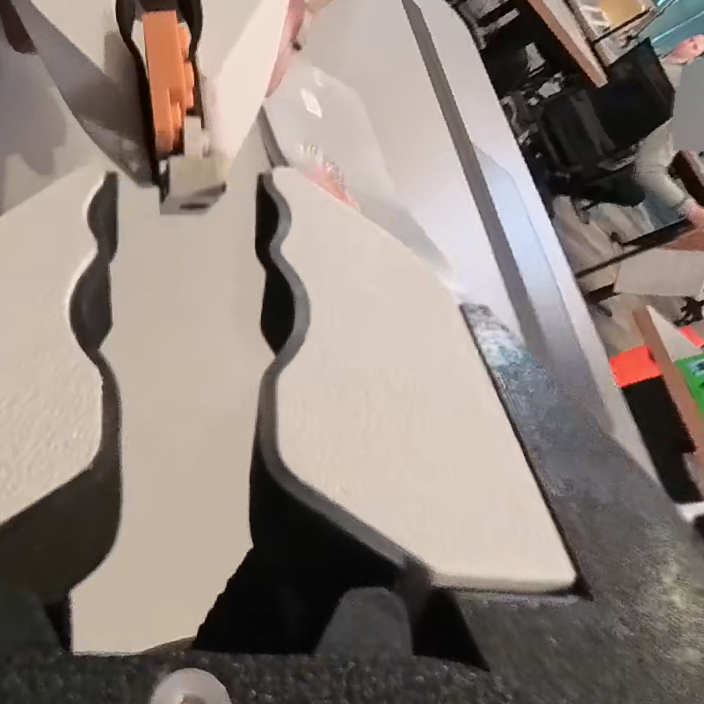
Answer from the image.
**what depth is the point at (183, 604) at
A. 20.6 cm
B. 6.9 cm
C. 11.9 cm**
A

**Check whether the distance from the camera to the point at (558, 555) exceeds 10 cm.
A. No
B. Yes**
A

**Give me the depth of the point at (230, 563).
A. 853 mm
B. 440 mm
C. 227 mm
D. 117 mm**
C

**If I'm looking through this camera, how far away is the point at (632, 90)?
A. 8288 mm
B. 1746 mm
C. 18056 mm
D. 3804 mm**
D

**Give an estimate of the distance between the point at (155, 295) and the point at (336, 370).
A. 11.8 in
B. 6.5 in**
B

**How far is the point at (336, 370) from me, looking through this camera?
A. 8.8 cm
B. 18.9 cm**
A

